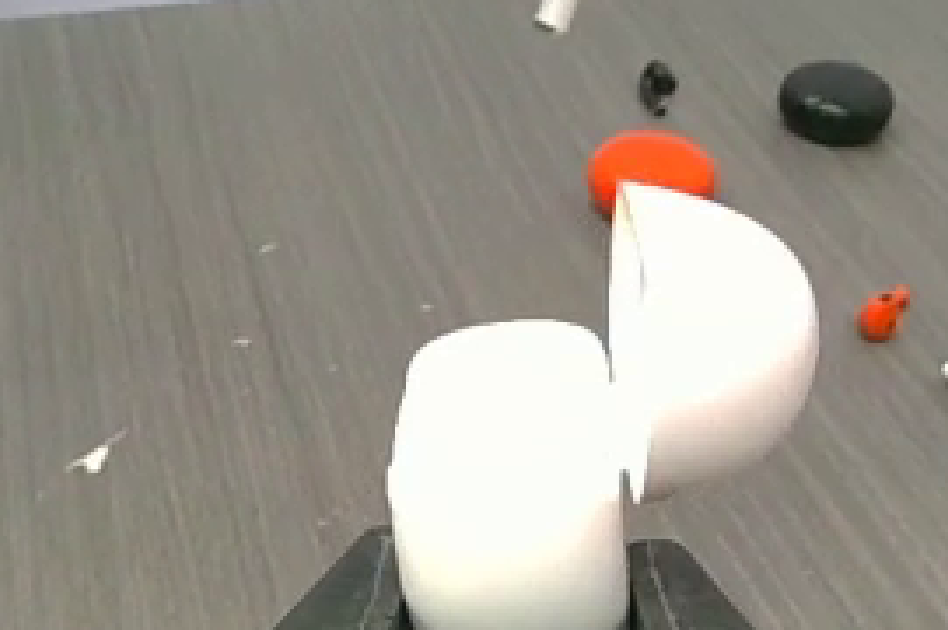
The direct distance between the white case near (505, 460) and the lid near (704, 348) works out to 2.0 centimeters.
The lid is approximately 1.9 centimeters in width.
